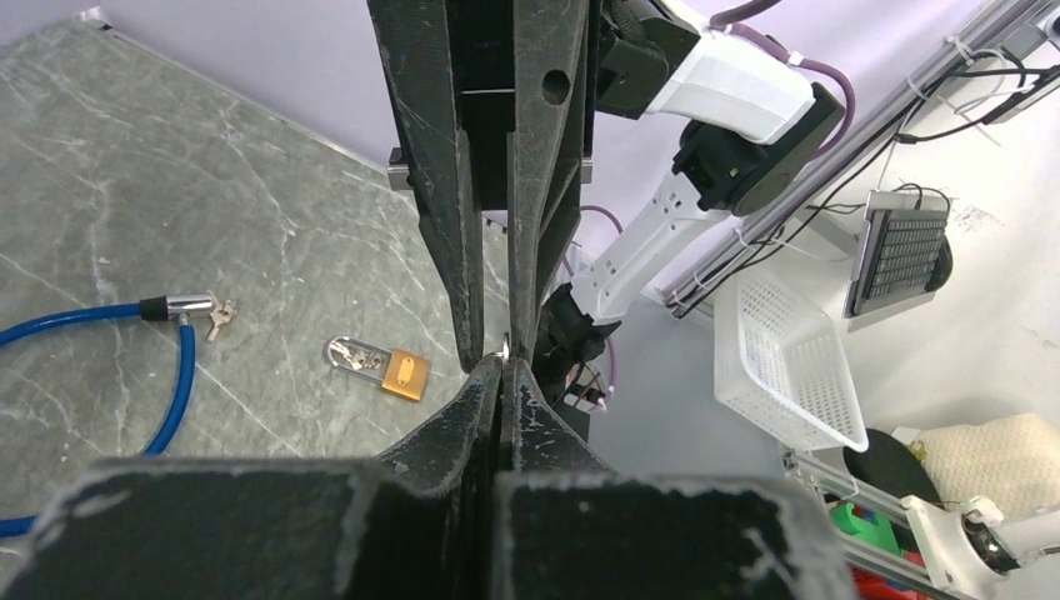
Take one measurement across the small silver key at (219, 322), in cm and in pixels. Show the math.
Actual size ≈ 4.9 cm
Opposite edges: (212, 342), (229, 300)
Apparent size = √((229 − 212)² + (342 − 300)²) = 45 px
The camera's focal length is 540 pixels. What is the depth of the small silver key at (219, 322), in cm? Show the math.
Depth = focal length × actual size ÷ apparent size = 540 × 4.9 ÷ 45 = 58.8 cm
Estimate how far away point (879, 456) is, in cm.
139.7
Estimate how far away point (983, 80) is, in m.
0.66
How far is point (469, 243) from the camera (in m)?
0.15
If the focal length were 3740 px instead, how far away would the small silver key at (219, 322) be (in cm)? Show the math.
Depth = focal length × actual size ÷ apparent size = 3740 × 4.9 ÷ 45 = 407.2 cm
